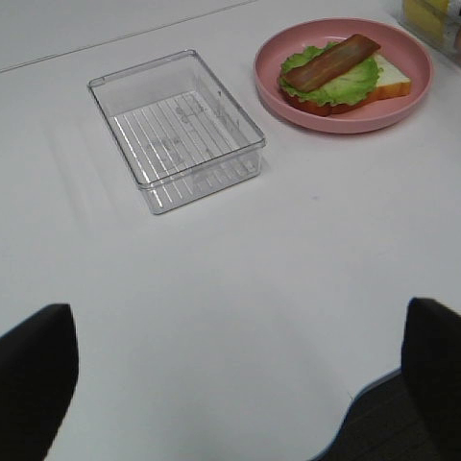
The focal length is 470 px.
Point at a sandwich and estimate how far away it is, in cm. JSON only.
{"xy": [339, 77], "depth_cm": 55.1}
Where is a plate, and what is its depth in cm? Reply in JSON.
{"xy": [400, 48], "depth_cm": 59.5}
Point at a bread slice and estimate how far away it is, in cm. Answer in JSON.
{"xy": [392, 84], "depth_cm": 54.6}
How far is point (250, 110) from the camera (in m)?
0.568
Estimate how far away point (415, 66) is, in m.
0.574
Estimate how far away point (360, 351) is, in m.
0.368
